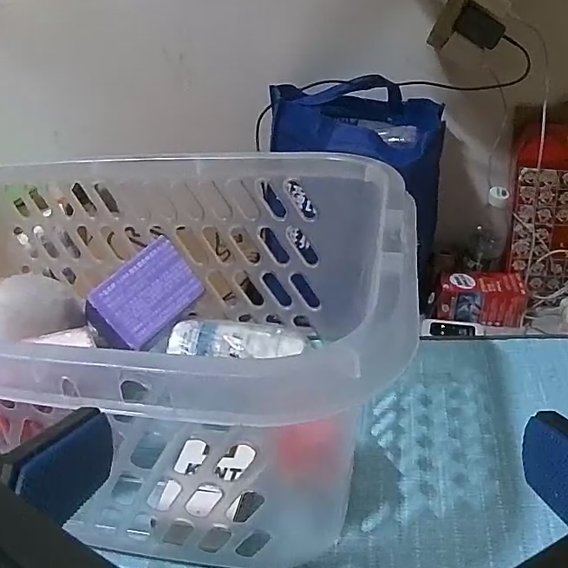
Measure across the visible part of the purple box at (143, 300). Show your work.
Real size ≈ 4.0 cm
Endpoints: (119, 270), (167, 329)
Apparent size = √((167 - 119)² + (329 - 270)²) = 76 px
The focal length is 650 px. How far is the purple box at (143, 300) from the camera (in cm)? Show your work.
Depth = focal length · real size / apparent size = 650 · 4.0 / 76 = 34.2 cm
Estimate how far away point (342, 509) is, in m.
0.260
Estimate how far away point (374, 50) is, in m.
0.947
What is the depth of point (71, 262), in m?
0.379
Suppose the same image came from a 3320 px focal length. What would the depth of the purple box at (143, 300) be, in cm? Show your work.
Depth = focal length · real size / apparent size = 3320 · 4.0 / 76 = 174.7 cm
